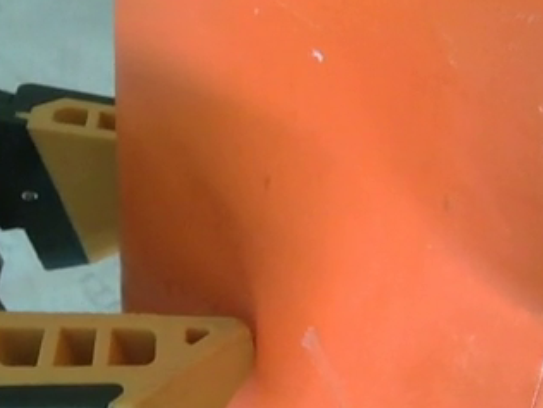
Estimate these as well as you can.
If I'm looking through this camera, how far away is the point at <200, 340>? Report lengths in centimetres. ~15.9 centimeters
Please compare the point at <97, 102> and the point at <329, 334> and say which is nearer to the camera. The point at <329, 334>
how far is it the point at <200, 340> to the point at <329, 334>
Report lengths in centimetres. ~3.3 centimeters
